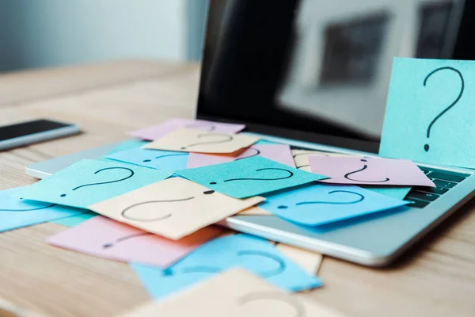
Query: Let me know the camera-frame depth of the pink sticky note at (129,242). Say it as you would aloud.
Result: four hundred thirty-five millimetres
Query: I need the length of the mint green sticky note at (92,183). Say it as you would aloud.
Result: one hundred millimetres
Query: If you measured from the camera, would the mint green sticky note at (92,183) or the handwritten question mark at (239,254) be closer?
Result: the handwritten question mark
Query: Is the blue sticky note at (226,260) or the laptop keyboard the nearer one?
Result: the blue sticky note
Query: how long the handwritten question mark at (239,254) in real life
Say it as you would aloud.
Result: sixty-four millimetres
